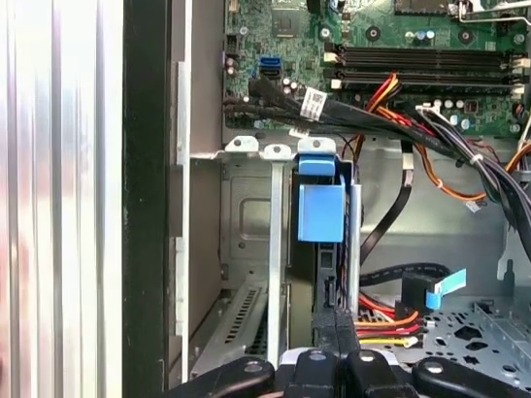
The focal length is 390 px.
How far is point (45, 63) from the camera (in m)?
0.332
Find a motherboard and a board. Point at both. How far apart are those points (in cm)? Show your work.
Motherboard: at (333, 12), depth ≈ 30.9 cm
Board: at (270, 23), depth ≈ 31.2 cm
Offset in the image plane ≈ 5.2 cm
Depth offset = 31.2 − 30.9 = 0.3 cm
Distance = √(offset in the image plane² + depth offset²) = √(5.2² + 0.3²) = 5.2 cm
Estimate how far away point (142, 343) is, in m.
0.164
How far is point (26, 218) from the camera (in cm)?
34.0
